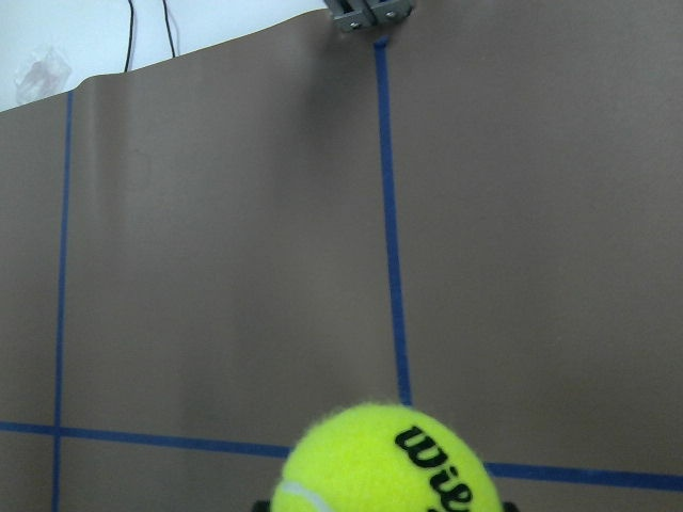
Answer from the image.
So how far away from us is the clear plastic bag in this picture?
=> Roughly 30.9 inches
